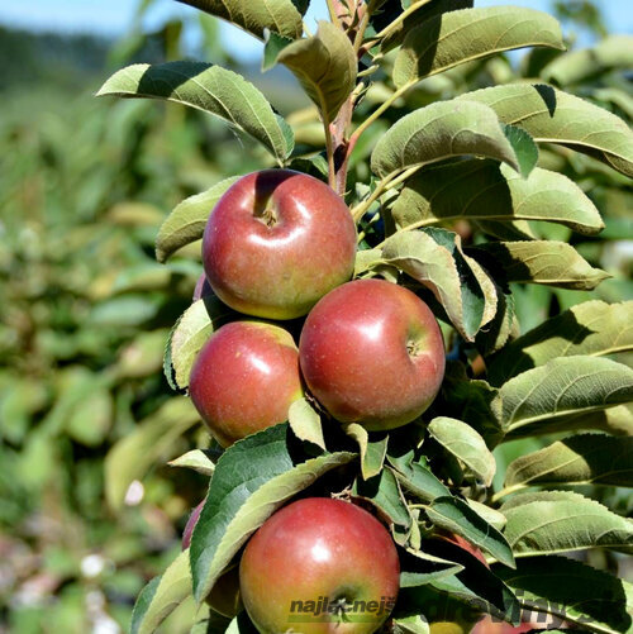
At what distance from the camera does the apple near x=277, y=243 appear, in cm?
It's roughly 63.1 cm from the lens.
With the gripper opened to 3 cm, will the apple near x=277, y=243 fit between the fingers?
no
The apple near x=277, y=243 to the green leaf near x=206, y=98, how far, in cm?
Approximately 8.8 cm.
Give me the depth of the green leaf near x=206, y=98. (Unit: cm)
Close to 66.6 cm.
